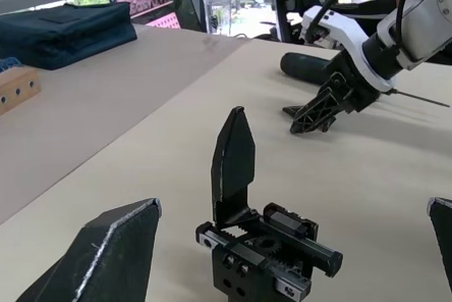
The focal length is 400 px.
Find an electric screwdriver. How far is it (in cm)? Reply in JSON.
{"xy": [311, 65], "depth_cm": 59.5}
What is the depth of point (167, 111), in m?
0.52
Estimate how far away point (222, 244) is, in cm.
22.8
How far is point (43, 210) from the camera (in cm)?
35.0
